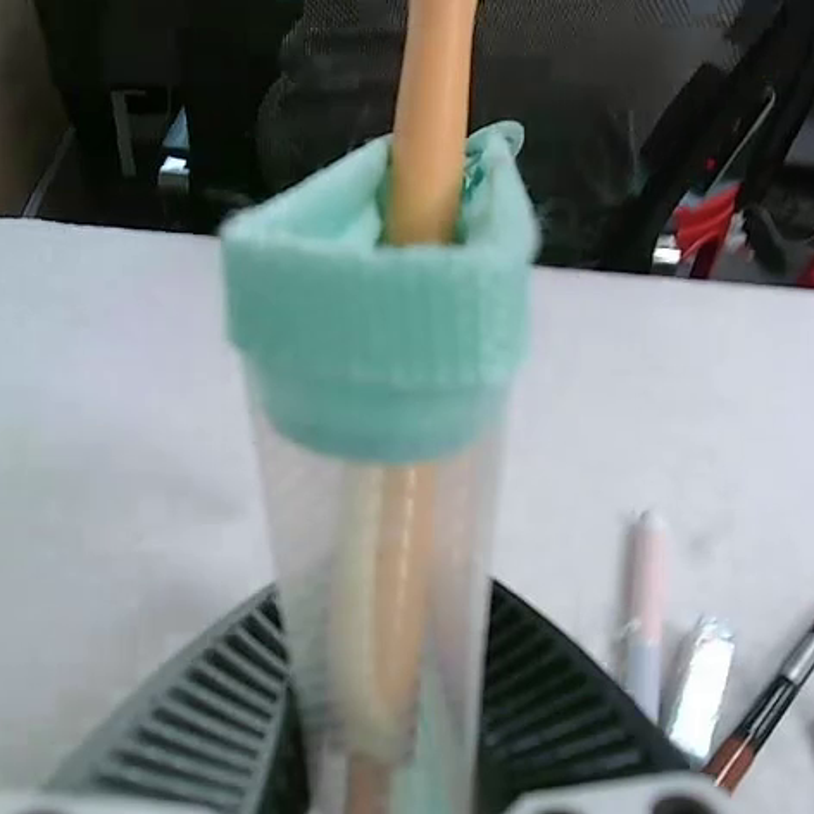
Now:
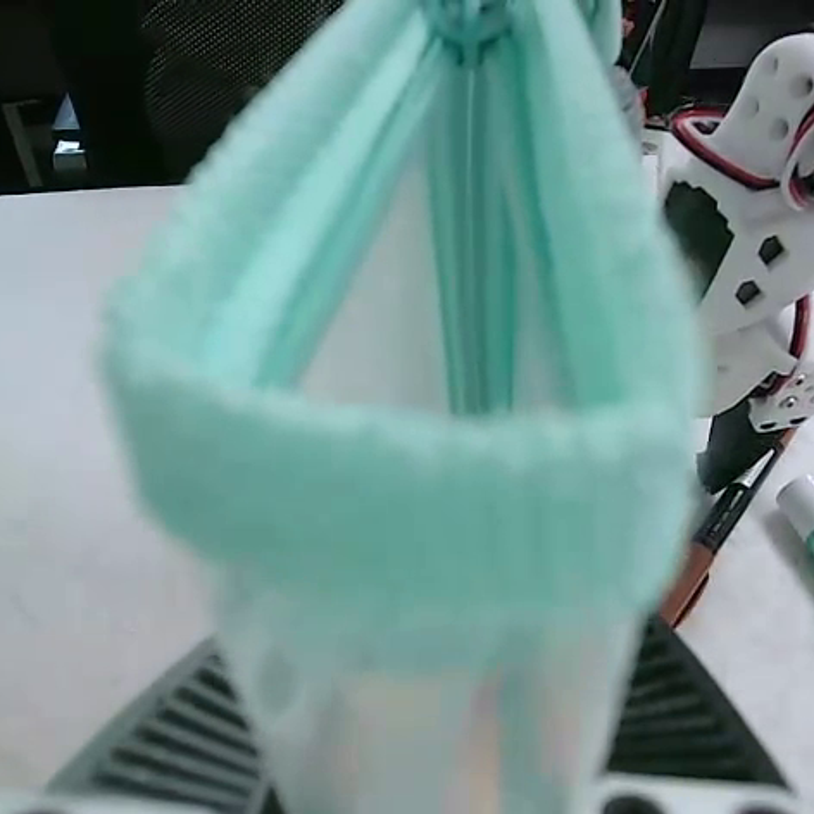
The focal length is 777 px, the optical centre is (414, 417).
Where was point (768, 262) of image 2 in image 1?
moved
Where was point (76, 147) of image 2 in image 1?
[182, 166]
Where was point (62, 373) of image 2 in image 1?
[137, 424]
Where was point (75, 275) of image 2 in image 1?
[165, 320]
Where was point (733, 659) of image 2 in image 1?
out of view
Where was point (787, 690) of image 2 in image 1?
out of view
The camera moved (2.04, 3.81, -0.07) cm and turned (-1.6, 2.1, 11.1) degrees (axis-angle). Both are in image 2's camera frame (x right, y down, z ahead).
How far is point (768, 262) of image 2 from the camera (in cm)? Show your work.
Match in image 1: it moved, so can't triangulate
Depth by eye ≈ 20.8 cm
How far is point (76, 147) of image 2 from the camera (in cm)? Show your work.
Match in image 1: (182, 166)
Lens distortion: small
Corrected for the turn = (182, 166) rotated by (1.6, -2.1, -11.1) degrees = (101, 192)
Disparity in y = 192 - 147 = 45 px
Pixels from centre = 192 - 417 = -225 px
Depth = (focal length × move down - pixels from centre × move ahead) / disparity = (777 × 3.81 - (-225) × (-0.07)) / 45 = (2960.37 - 15.75) / 45 = 2944.62 / 45 = 65.4 cm
